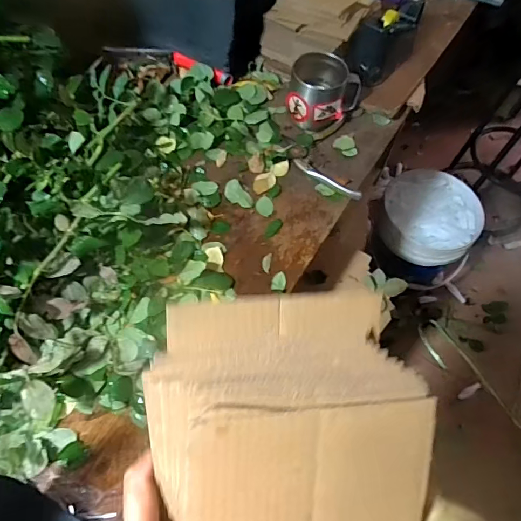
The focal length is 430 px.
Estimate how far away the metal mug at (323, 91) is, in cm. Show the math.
Opposite edges: (320, 52), (320, 130)
Real size ~ 14.0 cm
Size in pixels = 130 - 52 = 78 px
Depth = focal length * real size / size in pixels = 430 * 14.0 / 78 = 77.2 cm
